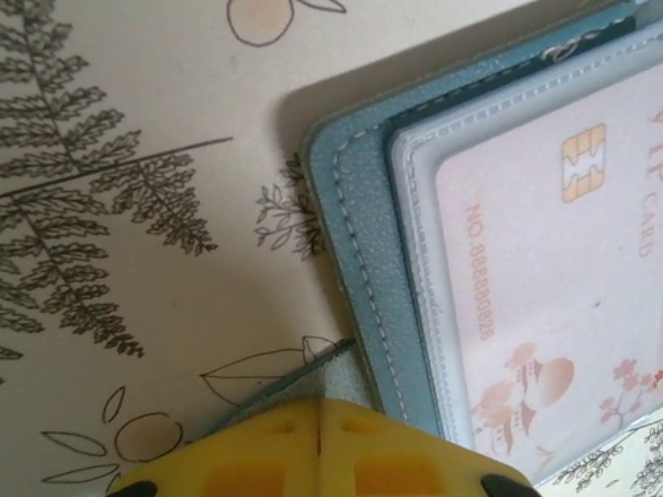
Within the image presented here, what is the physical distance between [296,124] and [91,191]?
0.029m

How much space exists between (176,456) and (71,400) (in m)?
0.019

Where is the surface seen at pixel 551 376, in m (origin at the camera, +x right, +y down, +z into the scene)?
(0.045, 0.026, 0.108)

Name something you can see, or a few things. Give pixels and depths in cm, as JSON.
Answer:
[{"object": "pale pink credit card", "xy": [567, 274], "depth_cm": 9.7}]

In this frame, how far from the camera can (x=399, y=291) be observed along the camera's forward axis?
85 millimetres

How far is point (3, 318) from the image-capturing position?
0.214ft

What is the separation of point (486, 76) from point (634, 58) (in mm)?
28

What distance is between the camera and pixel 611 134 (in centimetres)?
8.8

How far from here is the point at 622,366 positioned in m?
0.118

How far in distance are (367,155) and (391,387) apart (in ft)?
0.143

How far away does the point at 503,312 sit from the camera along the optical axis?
94 millimetres

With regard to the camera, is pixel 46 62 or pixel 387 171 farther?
pixel 387 171

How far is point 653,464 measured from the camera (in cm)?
16.7

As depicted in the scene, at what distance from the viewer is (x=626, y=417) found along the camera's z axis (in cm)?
13.0

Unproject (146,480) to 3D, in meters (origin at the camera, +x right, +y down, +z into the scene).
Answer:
(-0.023, 0.029, 0.064)

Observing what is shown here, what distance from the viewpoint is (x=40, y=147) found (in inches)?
2.31

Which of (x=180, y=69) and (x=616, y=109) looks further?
(x=616, y=109)
